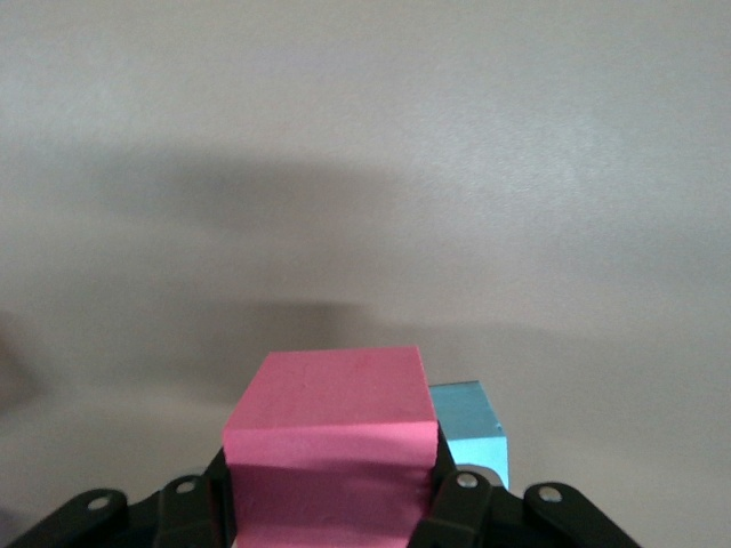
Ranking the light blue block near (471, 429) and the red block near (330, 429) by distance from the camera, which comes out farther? light blue block
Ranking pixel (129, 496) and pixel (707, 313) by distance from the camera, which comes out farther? pixel (129, 496)
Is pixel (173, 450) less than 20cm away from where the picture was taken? nope
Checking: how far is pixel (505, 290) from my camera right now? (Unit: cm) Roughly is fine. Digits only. 24
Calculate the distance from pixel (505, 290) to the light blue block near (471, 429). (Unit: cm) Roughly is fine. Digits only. 8
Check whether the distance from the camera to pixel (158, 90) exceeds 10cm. yep
